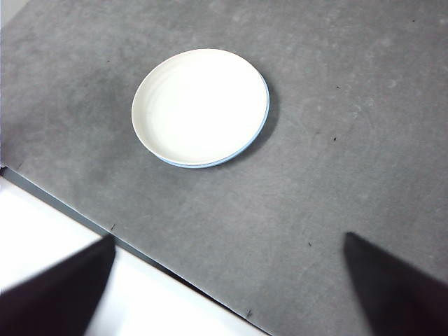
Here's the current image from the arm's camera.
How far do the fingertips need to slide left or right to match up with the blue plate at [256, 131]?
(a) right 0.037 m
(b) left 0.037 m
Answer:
(a) right 0.037 m
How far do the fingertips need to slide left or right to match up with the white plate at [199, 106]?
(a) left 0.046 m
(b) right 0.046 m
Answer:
(a) left 0.046 m
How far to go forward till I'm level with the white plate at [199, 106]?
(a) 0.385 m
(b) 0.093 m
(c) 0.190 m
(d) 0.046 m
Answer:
(a) 0.385 m
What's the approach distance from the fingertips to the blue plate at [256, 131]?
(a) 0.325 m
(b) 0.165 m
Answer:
(a) 0.325 m
